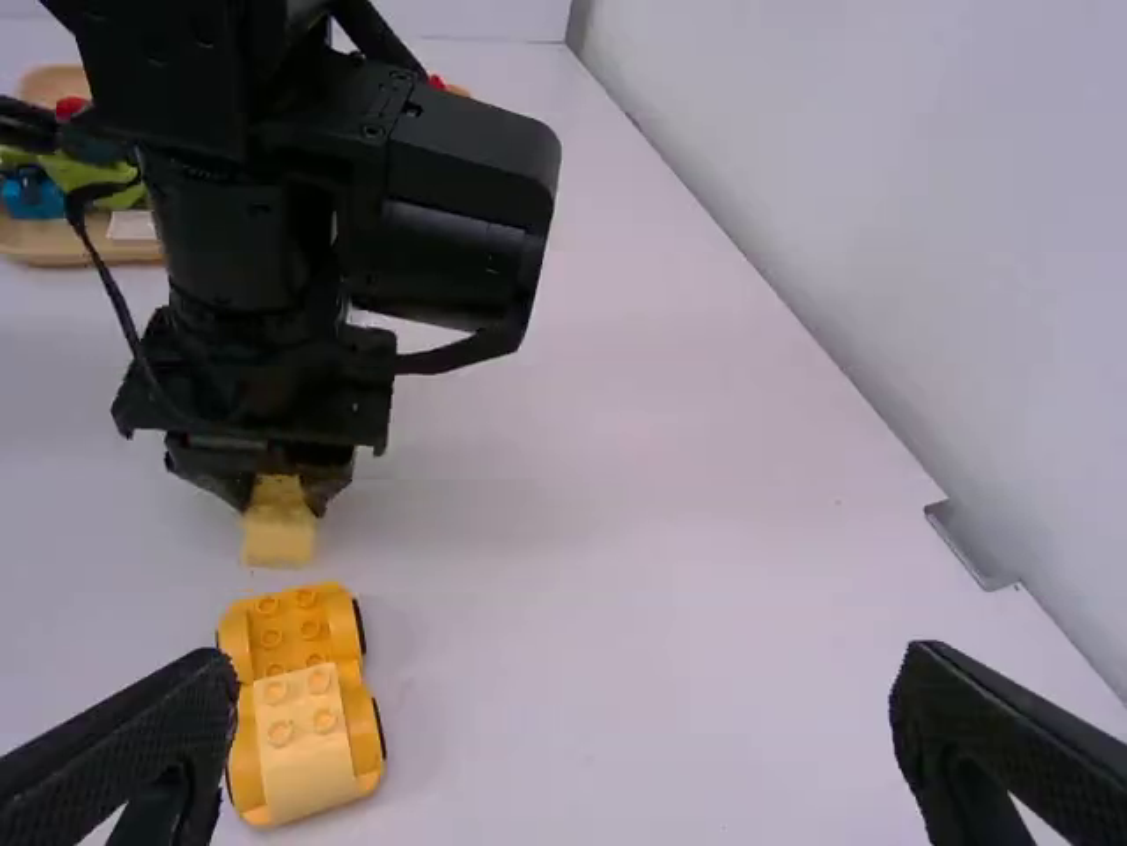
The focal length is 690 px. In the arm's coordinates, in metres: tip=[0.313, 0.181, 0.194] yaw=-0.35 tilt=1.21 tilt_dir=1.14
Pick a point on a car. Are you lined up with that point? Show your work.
Car: pixel (266, 624)
Going straight down, the gripper lands: below the image
Error right in the image ≈ -0.093 m
Error up in the image ≈ 0.106 m
Image right, in the arm's axes = (cos(yaw), sin(yaw)) = (cos(-0.35), sin(-0.35)) = (0.939, -0.343)
Image up, in the arm's axes = (-sin(yaw), cos(yaw)) = (0.343, 0.939)
Move = error right * image right + error up * image up = -0.093 * (0.939, -0.343) + 0.106 * (0.343, 0.939) = (-0.051, 0.131) m
New position = tip + move = (0.313, 0.181) + (-0.051, 0.131) = (0.262, 0.312) m
Distance to move = sqrt((-0.051)^2 + 0.131^2) = 0.141 m
Lined up (within 0.02 m)? 0.141 >= 0.02, so no
